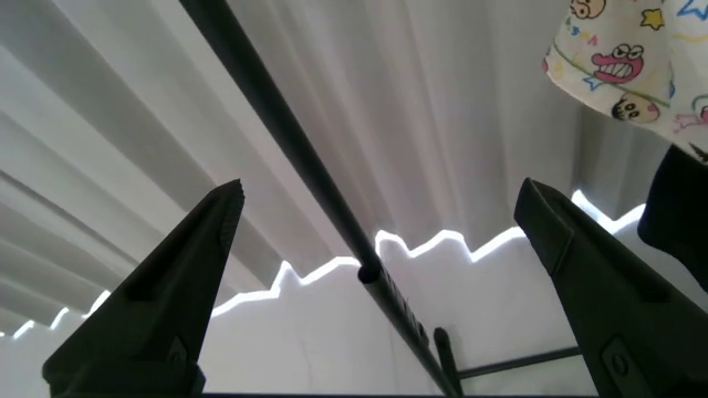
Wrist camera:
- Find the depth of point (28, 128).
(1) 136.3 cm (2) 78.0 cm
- 2
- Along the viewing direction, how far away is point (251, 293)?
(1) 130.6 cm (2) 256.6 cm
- 1
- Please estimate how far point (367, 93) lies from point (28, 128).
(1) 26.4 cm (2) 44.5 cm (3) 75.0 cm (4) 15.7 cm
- 3
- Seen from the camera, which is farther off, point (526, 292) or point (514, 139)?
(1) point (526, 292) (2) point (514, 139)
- 1
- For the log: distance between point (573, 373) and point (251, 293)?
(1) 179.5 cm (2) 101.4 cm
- 2
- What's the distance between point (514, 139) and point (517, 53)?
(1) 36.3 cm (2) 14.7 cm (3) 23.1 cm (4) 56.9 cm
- 3
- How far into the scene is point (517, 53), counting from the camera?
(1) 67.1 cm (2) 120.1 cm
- 1
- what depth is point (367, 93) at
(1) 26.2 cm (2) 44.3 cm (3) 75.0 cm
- 3
